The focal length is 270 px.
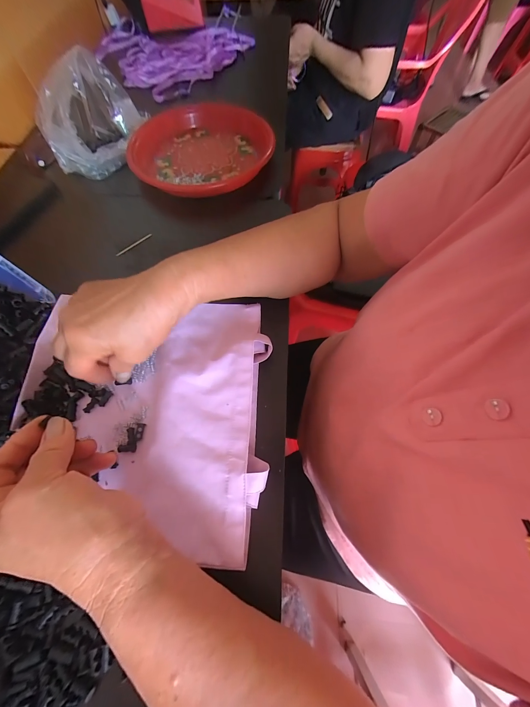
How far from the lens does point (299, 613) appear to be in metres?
0.739

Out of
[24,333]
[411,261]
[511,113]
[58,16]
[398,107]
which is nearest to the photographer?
[511,113]

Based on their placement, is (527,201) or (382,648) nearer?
(527,201)

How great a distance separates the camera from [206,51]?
0.605 m

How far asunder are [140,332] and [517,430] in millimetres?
263

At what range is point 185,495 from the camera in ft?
0.759

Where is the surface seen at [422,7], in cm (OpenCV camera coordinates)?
(81.5, -179.6, 137.8)

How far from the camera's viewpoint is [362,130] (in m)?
0.951

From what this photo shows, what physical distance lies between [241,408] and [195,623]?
0.149 metres

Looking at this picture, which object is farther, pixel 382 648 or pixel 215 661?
pixel 382 648

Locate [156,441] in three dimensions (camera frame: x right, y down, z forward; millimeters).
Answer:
(-103, 83, 251)

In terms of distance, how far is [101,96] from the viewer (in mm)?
410

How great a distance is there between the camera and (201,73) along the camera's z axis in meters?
0.572

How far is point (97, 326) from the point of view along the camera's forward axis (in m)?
0.204

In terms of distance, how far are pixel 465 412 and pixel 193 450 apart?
8.42 inches

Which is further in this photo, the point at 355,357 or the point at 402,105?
the point at 402,105

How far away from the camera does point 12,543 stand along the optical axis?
0.144 meters

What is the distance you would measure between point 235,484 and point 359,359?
0.162m

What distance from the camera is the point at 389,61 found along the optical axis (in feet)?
2.412

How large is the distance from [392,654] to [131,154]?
1269 millimetres

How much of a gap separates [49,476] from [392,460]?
242 mm

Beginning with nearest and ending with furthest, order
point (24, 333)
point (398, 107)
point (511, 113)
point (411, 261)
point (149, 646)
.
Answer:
point (149, 646)
point (511, 113)
point (411, 261)
point (24, 333)
point (398, 107)

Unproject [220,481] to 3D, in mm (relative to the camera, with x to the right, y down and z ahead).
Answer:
(-38, 110, 229)
